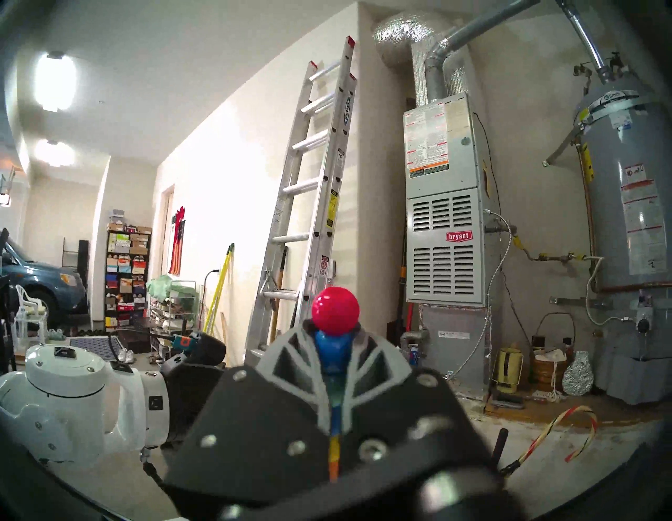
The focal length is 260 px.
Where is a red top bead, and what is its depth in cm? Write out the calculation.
Location: (334, 306)
Edges: (335, 286), (335, 335)
Apparent size = 335 − 286 = 49 px
True size ≈ 2.0 cm
Distance = focal length × true size ÷ apparent size = 260 × 2.0 ÷ 49 = 10.6 cm
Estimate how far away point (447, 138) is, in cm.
115.9
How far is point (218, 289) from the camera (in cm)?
223.7
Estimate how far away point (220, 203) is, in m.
2.549
